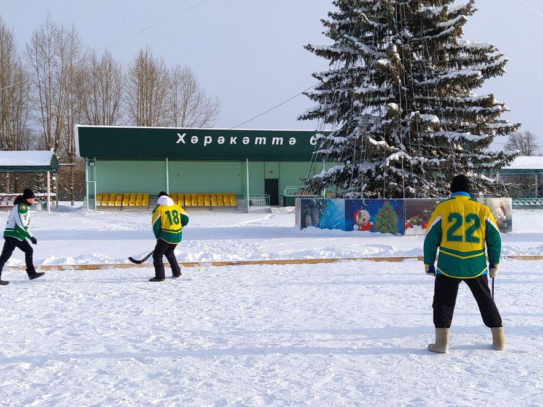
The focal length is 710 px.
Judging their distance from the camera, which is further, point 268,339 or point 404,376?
point 268,339

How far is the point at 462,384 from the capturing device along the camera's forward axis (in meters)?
5.51

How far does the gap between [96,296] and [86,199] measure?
3027cm

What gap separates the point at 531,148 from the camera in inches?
2729

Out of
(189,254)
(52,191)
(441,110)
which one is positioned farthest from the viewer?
(52,191)

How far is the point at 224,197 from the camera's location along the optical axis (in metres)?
45.3

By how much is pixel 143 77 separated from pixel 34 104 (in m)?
9.44

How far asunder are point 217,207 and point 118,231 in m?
18.0

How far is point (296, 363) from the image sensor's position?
6.38 metres

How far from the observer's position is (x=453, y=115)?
76.3ft

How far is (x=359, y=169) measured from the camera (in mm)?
22867

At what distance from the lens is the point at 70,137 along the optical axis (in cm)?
6395

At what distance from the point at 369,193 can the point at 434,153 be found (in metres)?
2.53

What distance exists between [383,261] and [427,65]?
30.3ft

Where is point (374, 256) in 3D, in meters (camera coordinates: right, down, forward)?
(2.45, 1.27, 16.74)

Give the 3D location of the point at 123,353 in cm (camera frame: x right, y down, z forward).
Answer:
(-140, 145, 701)

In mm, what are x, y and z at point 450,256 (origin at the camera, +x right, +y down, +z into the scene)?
(1674, 499, 6515)

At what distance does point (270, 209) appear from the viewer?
4045 cm

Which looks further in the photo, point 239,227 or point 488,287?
point 239,227

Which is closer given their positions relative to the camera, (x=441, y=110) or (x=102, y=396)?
(x=102, y=396)

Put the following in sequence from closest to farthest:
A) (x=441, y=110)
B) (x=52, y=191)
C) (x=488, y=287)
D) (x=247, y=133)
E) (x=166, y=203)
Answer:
(x=488, y=287) < (x=166, y=203) < (x=441, y=110) < (x=247, y=133) < (x=52, y=191)

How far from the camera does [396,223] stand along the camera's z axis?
21.7 meters

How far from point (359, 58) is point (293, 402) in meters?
19.2
